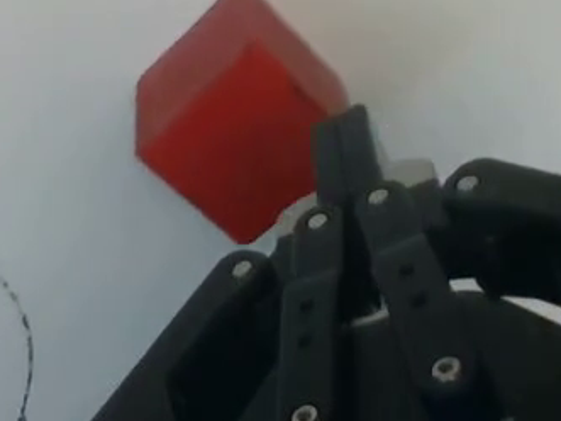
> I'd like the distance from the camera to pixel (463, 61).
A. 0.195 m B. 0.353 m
B.
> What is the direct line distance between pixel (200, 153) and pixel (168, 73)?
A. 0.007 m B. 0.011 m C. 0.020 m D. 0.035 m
D.
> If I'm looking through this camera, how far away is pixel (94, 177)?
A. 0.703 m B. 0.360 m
B.
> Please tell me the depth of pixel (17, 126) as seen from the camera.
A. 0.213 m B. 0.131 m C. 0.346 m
C.
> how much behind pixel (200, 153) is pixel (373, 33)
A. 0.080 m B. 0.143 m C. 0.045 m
C.
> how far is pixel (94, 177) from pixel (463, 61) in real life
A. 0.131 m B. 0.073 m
A.
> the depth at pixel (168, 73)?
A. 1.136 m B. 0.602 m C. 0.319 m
C.
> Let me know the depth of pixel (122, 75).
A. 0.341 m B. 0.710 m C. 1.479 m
A.
